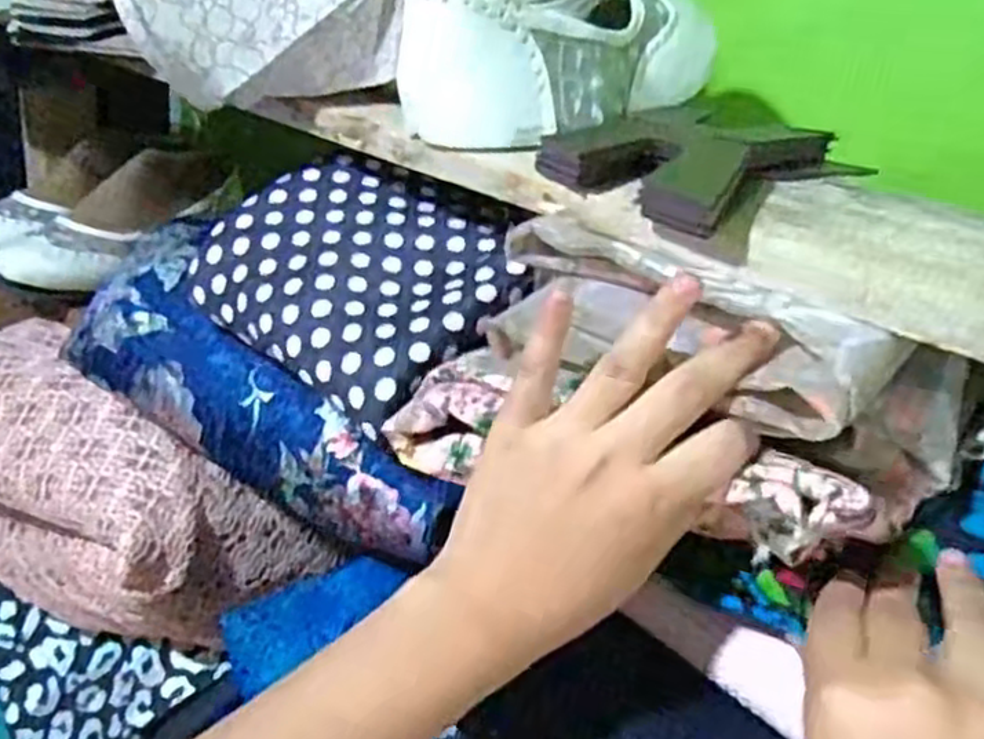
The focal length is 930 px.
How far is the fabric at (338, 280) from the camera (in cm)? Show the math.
Edges: (467, 193), (298, 379)
Physical size ≈ 13.8 cm
Size in the image = √((467 − 298)² + (379 − 193)²) = 251 px
Distance = focal length × physical size ÷ size in the image = 930 × 13.8 ÷ 251 = 51.1 cm
